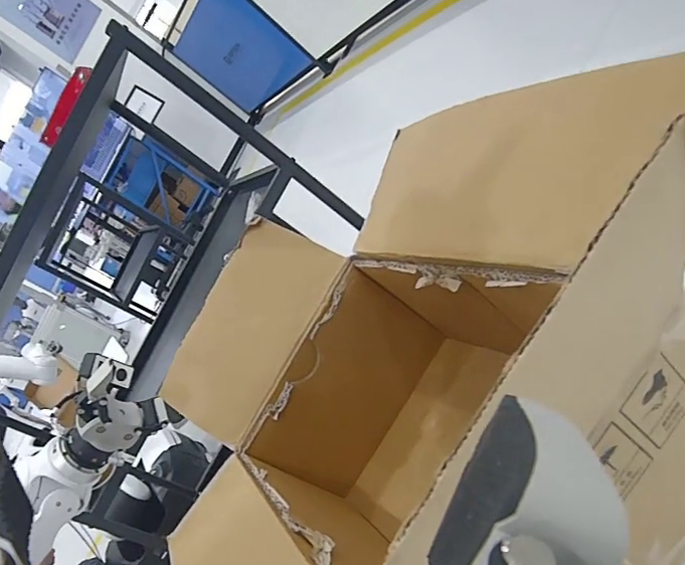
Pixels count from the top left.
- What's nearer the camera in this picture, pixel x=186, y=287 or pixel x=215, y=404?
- Pixel x=215, y=404
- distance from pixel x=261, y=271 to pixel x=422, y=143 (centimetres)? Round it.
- 20 cm
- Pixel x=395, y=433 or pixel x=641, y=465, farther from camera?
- Pixel x=395, y=433
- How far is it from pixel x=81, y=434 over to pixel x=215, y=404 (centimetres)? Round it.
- 18 cm
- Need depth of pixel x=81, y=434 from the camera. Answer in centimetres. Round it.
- 51 cm
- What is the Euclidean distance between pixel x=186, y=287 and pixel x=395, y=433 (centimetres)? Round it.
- 69 cm
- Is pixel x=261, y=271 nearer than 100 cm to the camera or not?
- Yes
